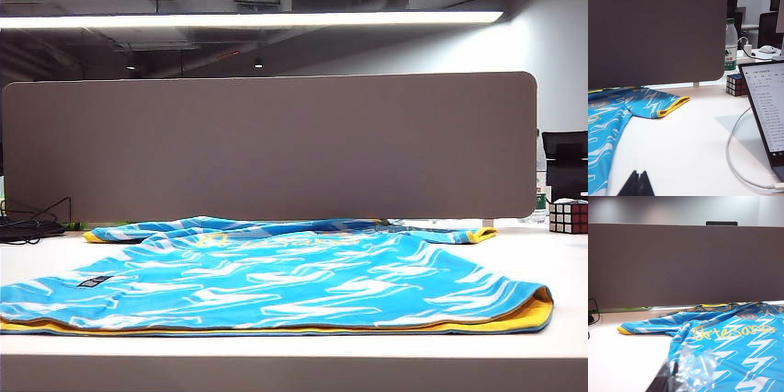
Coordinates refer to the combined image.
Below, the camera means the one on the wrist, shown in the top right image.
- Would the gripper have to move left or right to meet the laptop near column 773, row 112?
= right
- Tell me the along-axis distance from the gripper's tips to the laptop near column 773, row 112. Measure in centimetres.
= 24.1
